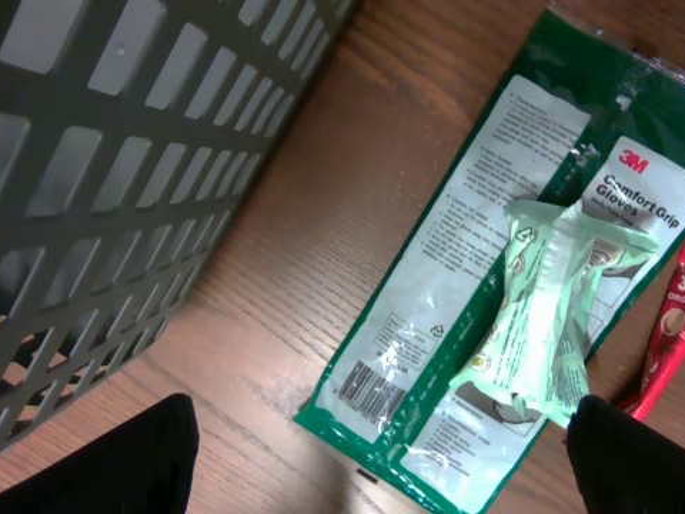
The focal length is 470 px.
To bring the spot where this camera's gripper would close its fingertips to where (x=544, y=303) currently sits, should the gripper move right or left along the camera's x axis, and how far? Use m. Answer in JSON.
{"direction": "right", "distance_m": 0.096}

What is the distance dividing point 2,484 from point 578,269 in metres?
0.45

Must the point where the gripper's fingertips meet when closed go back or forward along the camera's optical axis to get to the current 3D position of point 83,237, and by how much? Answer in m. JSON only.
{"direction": "forward", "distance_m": 0.051}

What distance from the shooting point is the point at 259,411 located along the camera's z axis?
0.33 meters

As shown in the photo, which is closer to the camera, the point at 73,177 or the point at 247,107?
the point at 73,177

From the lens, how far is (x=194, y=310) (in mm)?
331

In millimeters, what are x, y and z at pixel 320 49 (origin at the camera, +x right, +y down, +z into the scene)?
(-11, -110, 247)

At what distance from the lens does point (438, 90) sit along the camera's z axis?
281 mm

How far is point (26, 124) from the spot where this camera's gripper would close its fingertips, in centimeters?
9.5

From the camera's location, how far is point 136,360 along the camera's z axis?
0.35 m

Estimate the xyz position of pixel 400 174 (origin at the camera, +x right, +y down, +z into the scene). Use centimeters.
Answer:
(3.7, -5.2, 29.1)

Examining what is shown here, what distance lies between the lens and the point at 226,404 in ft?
1.09

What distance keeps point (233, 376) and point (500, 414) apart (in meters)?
0.18

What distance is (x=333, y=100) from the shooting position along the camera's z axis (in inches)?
11.61

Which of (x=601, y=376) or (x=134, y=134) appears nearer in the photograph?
(x=134, y=134)

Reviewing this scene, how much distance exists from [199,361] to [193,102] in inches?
8.79

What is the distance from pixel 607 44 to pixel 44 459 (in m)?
0.48

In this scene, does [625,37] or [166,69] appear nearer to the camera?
[166,69]

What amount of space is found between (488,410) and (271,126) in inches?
8.26

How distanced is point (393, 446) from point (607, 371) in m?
0.14

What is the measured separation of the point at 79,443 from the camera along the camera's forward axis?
36.3 centimetres

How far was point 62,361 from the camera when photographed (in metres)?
0.19

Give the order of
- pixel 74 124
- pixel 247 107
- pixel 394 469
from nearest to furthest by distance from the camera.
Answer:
pixel 74 124, pixel 247 107, pixel 394 469

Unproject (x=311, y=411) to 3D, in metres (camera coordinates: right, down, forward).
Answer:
(-0.020, 0.103, 0.310)

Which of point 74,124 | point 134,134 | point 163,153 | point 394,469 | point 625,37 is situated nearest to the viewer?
point 74,124

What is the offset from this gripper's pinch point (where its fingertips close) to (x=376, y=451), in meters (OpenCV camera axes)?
(0.016, 0.093, 0.205)

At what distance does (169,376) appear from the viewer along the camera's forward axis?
0.34 m
